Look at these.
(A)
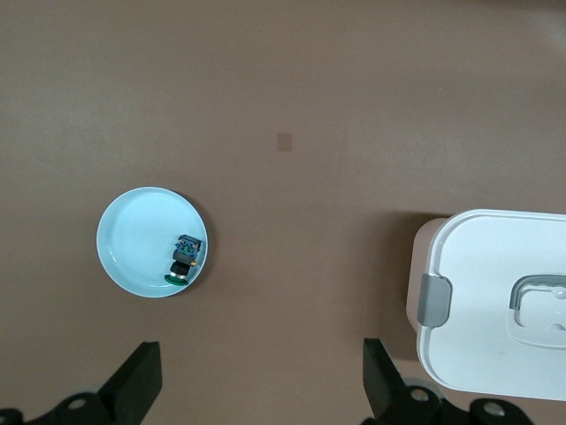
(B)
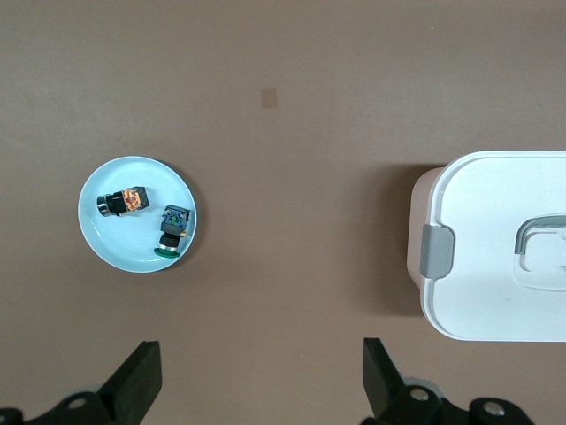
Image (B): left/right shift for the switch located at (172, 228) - Left 16cm.
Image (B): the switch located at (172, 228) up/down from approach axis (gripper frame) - Up 1cm.
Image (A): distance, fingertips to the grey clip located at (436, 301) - 33cm.
